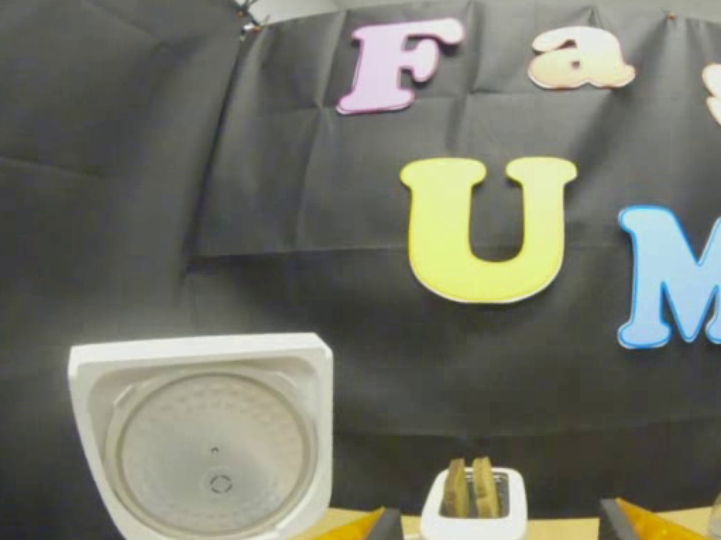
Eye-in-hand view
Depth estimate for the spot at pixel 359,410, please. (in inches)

Close to 34.5in.

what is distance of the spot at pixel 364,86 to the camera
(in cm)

About 102.8cm.

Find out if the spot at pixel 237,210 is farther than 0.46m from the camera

Yes

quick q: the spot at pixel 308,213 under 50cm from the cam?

No

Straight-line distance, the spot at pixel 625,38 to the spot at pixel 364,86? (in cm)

Approximately 67.0cm.

